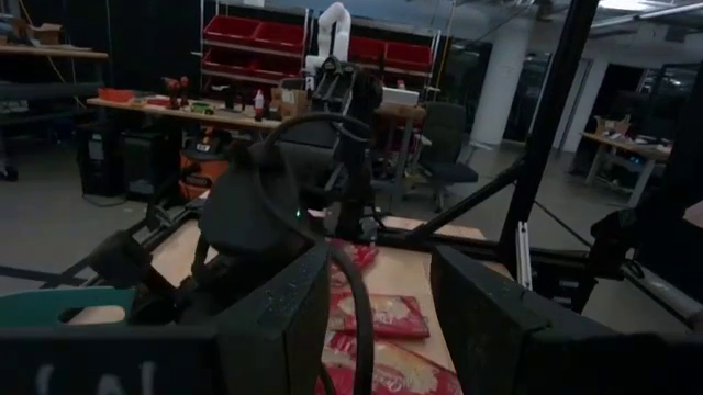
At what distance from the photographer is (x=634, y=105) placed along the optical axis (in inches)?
180.56

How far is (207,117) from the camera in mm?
2804

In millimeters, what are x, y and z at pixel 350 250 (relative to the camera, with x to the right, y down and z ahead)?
(-6, 102, 729)

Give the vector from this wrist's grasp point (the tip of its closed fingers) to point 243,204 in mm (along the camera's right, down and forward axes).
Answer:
(-81, -17, 117)

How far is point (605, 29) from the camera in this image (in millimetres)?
4671

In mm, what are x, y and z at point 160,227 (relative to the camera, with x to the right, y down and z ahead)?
(-393, 55, 719)

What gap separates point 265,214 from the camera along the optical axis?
224mm

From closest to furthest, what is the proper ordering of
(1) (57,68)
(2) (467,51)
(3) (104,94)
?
(3) (104,94) → (1) (57,68) → (2) (467,51)

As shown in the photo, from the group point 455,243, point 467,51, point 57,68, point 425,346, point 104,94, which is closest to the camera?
point 425,346

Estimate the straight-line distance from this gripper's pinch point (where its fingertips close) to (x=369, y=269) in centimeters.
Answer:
62.0

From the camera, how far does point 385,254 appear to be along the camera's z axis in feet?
2.58

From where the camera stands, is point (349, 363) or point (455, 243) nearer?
point (349, 363)

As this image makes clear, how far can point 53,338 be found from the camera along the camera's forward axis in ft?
0.12

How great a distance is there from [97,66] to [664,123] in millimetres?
6408

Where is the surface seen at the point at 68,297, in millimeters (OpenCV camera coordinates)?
(-290, 99, 357)

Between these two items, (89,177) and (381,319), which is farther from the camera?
(89,177)

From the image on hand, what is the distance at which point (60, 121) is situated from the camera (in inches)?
137.98

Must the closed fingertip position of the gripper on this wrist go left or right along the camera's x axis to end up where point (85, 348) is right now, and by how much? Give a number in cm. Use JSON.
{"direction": "left", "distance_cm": 3.6}

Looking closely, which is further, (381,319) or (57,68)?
(57,68)

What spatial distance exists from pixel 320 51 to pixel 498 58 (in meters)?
3.13

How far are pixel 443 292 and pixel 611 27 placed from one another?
20.079 ft

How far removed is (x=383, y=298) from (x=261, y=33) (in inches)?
139.48

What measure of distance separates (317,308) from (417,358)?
44.9 cm

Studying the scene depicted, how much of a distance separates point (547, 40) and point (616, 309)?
3877 millimetres

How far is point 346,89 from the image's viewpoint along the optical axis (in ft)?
1.38

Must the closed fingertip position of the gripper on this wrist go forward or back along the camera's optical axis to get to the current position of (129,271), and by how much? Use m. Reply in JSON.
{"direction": "forward", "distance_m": 0.137}

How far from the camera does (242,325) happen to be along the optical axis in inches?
2.33
